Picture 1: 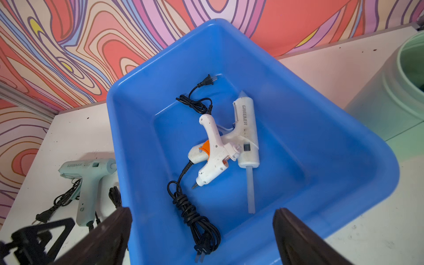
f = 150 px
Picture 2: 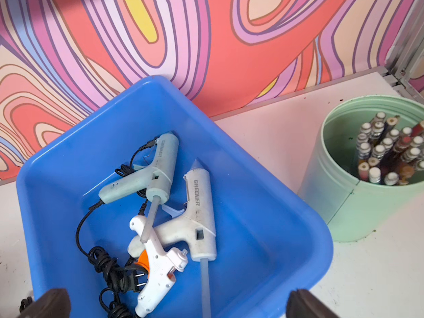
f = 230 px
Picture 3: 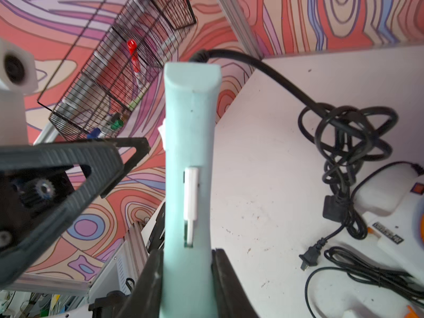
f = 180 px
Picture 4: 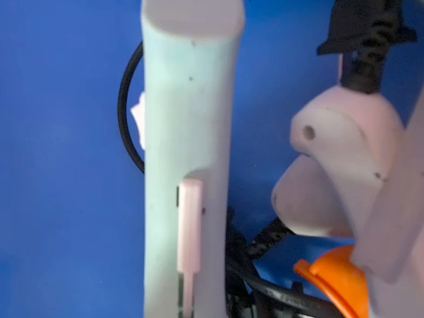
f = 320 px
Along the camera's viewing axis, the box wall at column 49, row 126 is 151 mm out.
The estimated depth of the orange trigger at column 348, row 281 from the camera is 117 mm.
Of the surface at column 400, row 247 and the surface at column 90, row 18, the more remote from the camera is the surface at column 90, row 18.
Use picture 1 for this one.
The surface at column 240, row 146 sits 273 mm from the camera.
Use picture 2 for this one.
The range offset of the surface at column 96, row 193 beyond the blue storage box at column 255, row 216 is 105 mm.
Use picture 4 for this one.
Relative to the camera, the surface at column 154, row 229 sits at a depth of 78 mm.
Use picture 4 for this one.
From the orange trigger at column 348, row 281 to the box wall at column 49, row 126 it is 146 mm.
